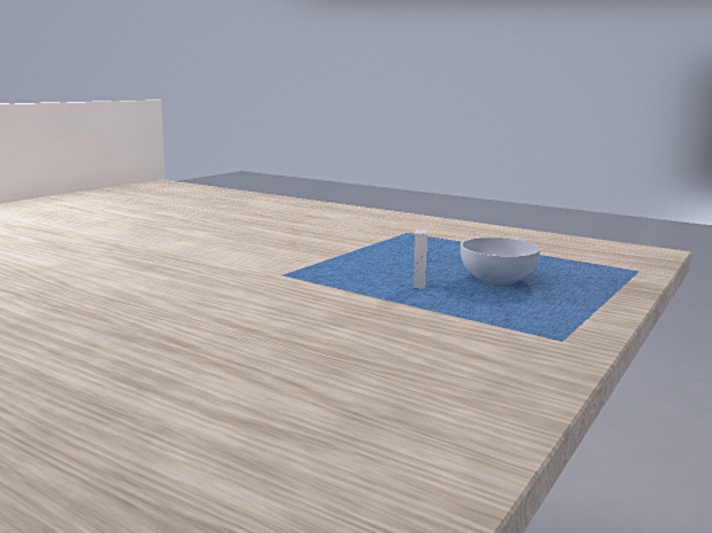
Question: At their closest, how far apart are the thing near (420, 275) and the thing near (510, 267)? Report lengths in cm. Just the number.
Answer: 4.3

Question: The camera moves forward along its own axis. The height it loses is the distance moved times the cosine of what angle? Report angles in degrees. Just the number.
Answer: 74

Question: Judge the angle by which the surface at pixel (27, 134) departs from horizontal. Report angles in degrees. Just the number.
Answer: 90

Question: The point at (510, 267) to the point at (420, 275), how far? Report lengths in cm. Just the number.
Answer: 10.0

